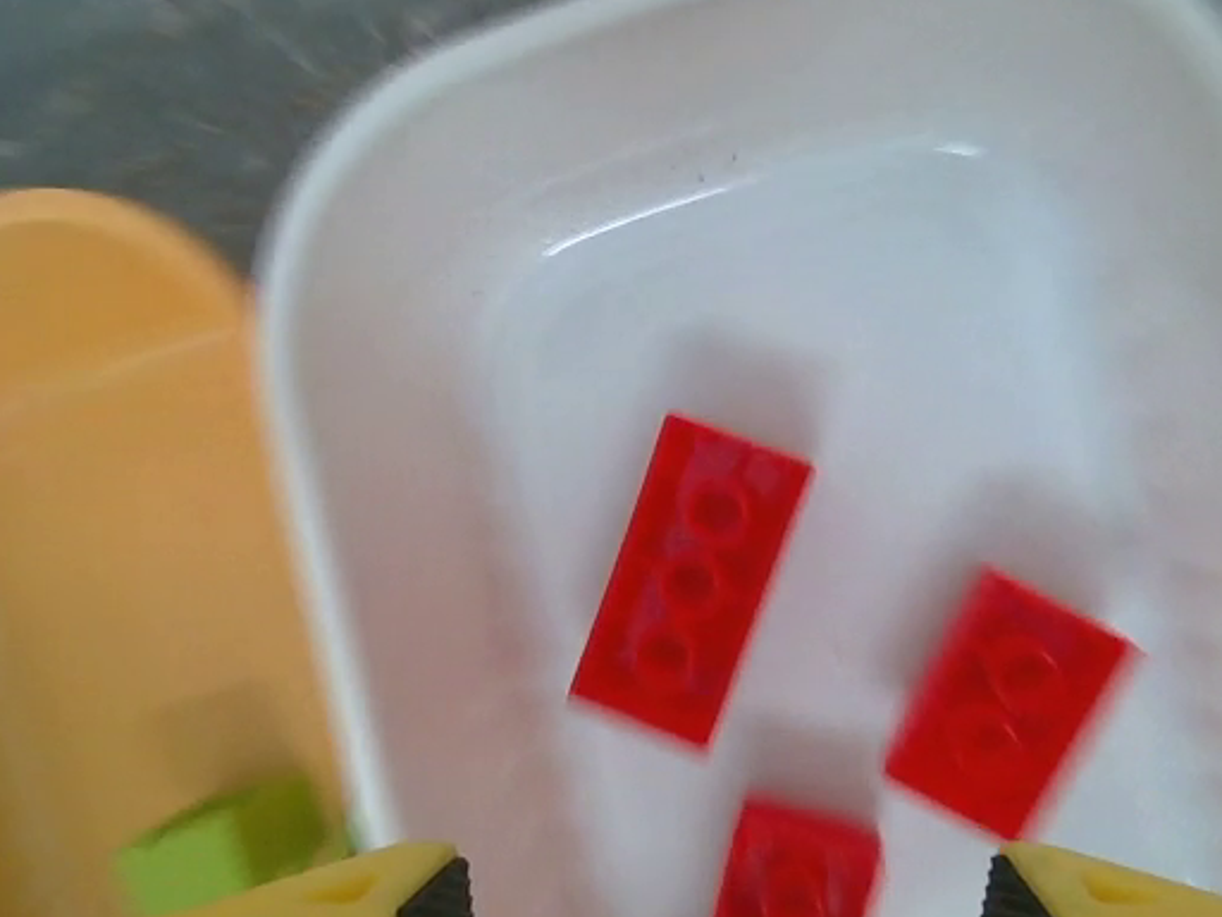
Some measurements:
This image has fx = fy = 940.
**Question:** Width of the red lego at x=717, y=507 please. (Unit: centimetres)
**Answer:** 3.0 centimetres.

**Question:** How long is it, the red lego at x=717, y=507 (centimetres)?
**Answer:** 6.2 centimetres.

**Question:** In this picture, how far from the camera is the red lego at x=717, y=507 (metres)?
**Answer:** 0.188 metres.

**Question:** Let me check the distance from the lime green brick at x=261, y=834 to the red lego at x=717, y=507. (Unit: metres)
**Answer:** 0.131 metres.

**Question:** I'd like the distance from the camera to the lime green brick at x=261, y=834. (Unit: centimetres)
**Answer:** 21.3 centimetres.

